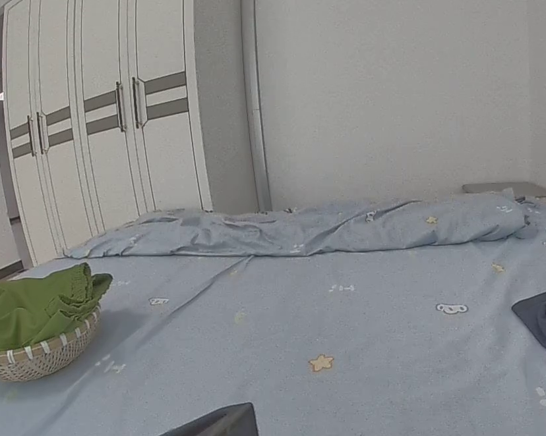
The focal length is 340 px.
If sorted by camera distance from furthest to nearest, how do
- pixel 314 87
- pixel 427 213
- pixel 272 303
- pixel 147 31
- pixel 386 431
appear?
1. pixel 314 87
2. pixel 147 31
3. pixel 427 213
4. pixel 272 303
5. pixel 386 431

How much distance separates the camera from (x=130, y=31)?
1.655 m

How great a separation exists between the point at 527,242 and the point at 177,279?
35.54 inches

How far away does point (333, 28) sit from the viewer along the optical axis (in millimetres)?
1776

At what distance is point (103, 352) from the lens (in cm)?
56.9

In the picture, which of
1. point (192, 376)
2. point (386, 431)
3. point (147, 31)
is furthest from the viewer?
point (147, 31)

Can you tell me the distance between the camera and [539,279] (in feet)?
1.678

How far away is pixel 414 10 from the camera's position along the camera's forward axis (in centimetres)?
158.9

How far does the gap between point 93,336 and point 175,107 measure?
1.240 metres

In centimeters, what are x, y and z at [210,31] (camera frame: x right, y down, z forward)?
(-35.3, -90.2, 165.4)

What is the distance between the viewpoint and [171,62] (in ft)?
5.270

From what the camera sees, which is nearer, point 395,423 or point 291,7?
point 395,423

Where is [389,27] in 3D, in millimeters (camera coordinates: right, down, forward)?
(558, -1046, 1662)

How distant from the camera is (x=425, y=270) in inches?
26.52

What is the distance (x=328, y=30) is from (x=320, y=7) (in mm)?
146

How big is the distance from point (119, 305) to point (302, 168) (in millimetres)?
1418

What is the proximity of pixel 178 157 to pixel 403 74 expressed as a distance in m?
1.223

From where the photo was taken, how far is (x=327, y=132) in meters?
1.911

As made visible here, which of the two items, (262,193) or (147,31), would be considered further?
(262,193)

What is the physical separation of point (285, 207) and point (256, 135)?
0.460m

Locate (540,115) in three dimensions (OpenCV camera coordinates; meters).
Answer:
(1.267, -0.548, 1.303)

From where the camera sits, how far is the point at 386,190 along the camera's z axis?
1850 millimetres

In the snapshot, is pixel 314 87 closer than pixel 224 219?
No
